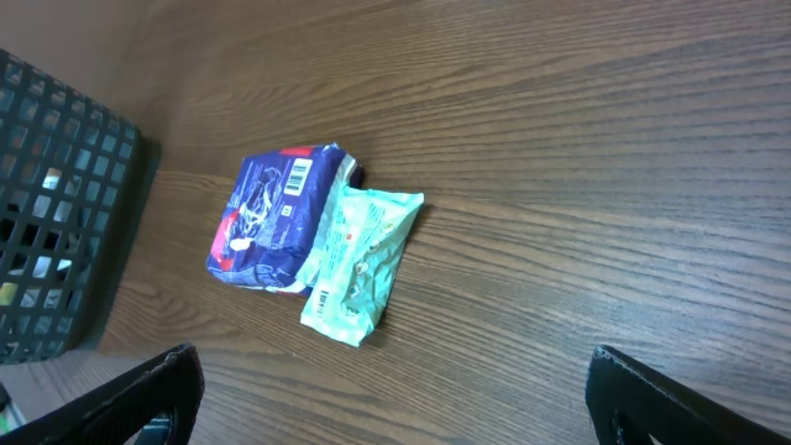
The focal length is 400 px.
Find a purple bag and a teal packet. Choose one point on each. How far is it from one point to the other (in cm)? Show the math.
Purple bag: at (270, 239), depth ≈ 33.3 cm
Teal packet: at (375, 214), depth ≈ 31.5 cm
Gap across the image ≈ 9.0 cm
Depth gap = 33.3 − 31.5 = 1.8 cm
Total distance = √(gap across the image² + depth gap²) = √(9.0² + 1.8²) = 9.2 cm
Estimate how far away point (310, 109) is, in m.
0.45
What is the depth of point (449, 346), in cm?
28.5
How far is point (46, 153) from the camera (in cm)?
49.6
